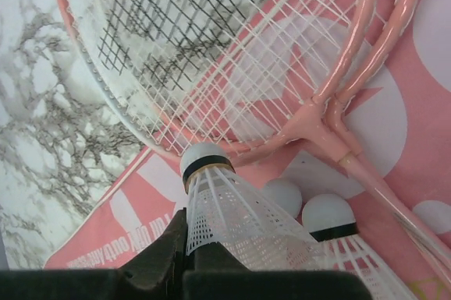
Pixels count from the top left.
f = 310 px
(1) How far is the white shuttlecock at column 330, row 213 laterally from where the fingertips are?
Solution: right by 6.9 cm
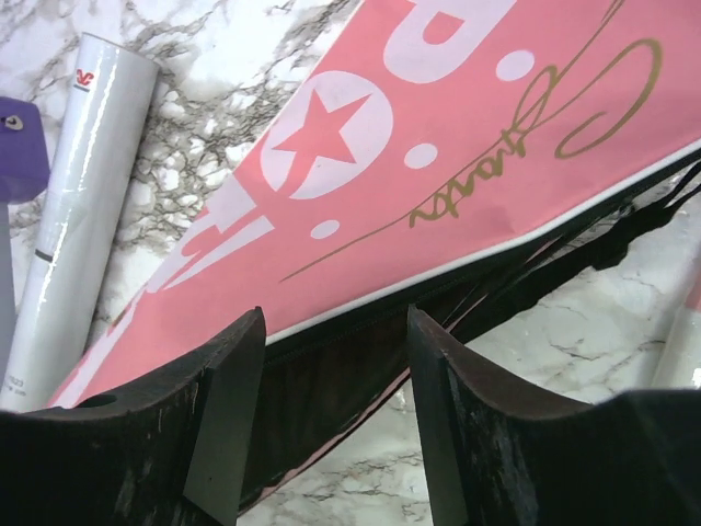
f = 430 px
(2) How far is the white tube at column 115, row 79 laterally from where the fingertips are?
Solution: left by 20.4 cm
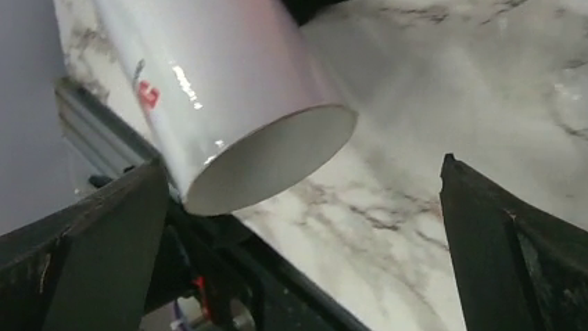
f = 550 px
(3) How far is the white tube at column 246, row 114 laterally from where the fingertips are?
Solution: left by 1.7 cm
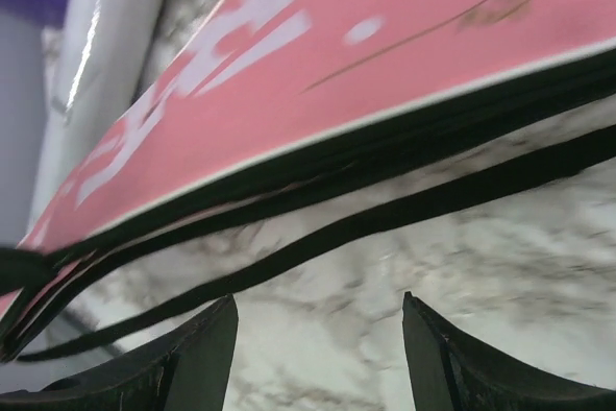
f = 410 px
(4) How far is the black strap at column 532, row 171 laterally from where the fingertips are?
Solution: right by 11.4 cm
